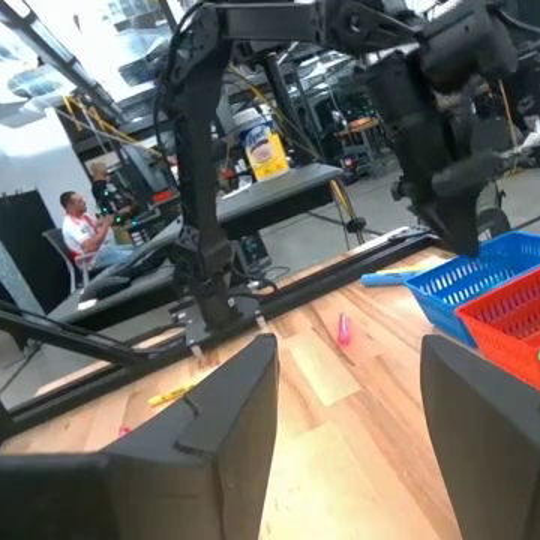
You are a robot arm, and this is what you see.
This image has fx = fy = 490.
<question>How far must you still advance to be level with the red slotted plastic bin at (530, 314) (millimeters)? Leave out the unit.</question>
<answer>319</answer>
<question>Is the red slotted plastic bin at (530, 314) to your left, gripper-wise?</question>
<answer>No.</answer>
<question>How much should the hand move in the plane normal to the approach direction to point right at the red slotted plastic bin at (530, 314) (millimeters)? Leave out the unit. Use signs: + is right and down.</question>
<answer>199, 140</answer>
